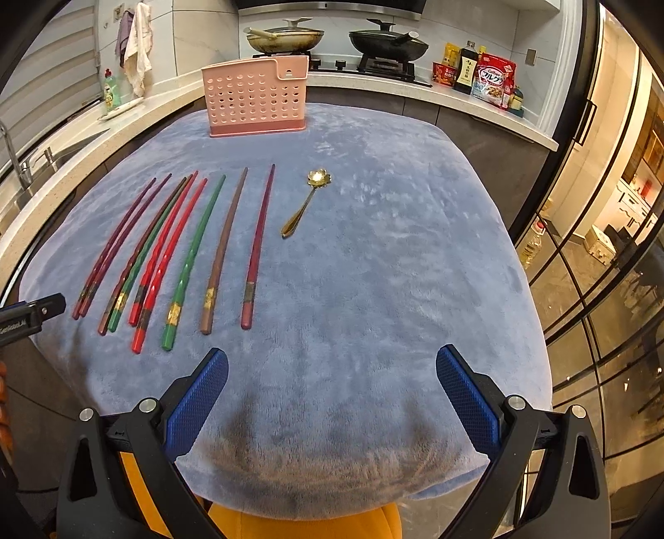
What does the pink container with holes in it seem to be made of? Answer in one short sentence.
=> It seems to be made of plastic.
Could you estimate how far the gold spoon @ (305, 203) is from the camera? (in meters) Tell me briefly.
=> Somewhere near 0.276 meters.
How do the pink perforated utensil holder @ (255, 97) and the blue-grey cloth @ (373, 270) compare, which is closer to the camera? Tell me briefly.
=> The blue-grey cloth, by the look of it.
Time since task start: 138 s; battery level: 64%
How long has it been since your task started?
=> It has been 138 seconds since the task started.
Is distance camera to the spot at (508, 402) smaller than 0.1 meters?
=> yes
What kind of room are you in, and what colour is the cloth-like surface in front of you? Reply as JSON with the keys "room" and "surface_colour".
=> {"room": "kitchen", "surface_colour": "blue-grey"}
Measure how much further back the spot at (425, 274) is relative to the spot at (325, 318). (in meters) Answer in a sentence.
=> The spot at (425, 274) sits 0.034 meters further back.
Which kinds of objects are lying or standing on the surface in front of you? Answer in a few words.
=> Chopsticks, a spoon and a perforated basket.
